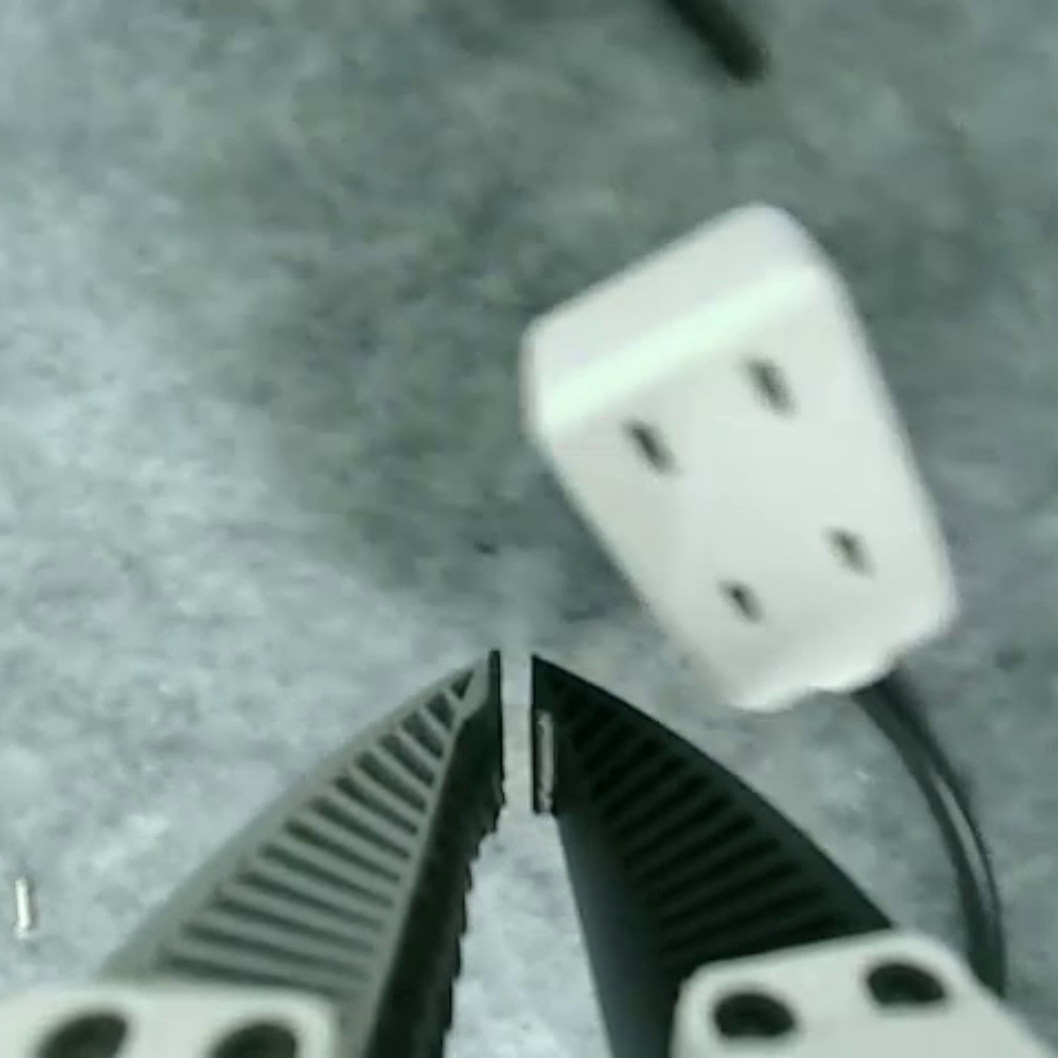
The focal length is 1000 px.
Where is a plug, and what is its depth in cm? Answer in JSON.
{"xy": [709, 410], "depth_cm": 9.5}
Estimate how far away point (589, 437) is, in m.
0.094
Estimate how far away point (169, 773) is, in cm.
13.4
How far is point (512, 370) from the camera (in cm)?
11.4
